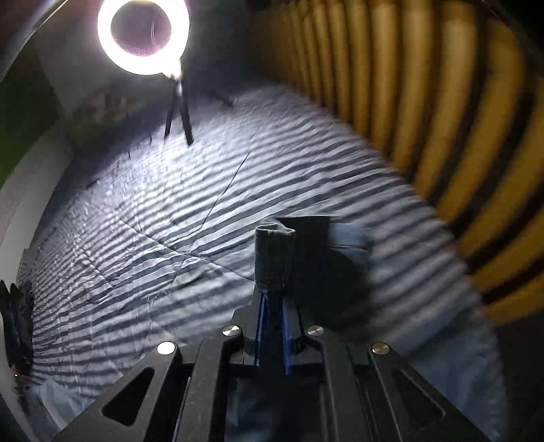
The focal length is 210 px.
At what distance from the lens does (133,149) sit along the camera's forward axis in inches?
20.54

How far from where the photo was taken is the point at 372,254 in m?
0.218

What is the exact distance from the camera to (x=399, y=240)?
21.9cm

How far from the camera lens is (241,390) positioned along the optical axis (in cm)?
16.9

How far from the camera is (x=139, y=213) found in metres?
0.343

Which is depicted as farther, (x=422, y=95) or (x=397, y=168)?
(x=397, y=168)

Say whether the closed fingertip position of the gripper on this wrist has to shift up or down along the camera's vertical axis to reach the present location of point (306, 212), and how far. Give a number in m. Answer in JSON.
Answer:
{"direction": "up", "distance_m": 0.061}

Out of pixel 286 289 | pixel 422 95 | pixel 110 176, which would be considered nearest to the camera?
pixel 286 289

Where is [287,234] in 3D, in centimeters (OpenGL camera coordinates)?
(0.7, -0.2, -9.7)

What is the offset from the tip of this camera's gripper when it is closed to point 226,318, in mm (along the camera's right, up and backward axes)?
(-51, -59, -86)

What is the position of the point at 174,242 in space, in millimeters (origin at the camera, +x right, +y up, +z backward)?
(-144, -16, -288)

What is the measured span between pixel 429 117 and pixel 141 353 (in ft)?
1.512

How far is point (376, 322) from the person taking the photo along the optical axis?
18.0 centimetres

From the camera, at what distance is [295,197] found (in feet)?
0.928

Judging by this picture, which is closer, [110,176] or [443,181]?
[443,181]

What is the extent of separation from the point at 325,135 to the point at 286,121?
9.7 centimetres

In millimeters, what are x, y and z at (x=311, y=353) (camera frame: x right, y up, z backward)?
(15, -47, -70)

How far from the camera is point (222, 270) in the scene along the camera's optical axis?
0.248 metres

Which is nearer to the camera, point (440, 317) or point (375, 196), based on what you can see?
point (440, 317)

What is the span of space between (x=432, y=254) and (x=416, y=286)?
0.162 ft

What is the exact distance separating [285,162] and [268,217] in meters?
0.108

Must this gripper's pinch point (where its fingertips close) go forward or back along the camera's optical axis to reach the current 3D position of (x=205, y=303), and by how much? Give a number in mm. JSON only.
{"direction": "forward", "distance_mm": 100}

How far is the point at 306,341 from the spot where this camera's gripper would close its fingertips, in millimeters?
56

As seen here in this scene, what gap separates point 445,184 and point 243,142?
1.138ft

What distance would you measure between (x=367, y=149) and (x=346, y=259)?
0.659ft

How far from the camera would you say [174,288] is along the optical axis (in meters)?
0.249

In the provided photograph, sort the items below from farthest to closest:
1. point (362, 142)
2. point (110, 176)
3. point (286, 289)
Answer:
point (110, 176) > point (362, 142) > point (286, 289)
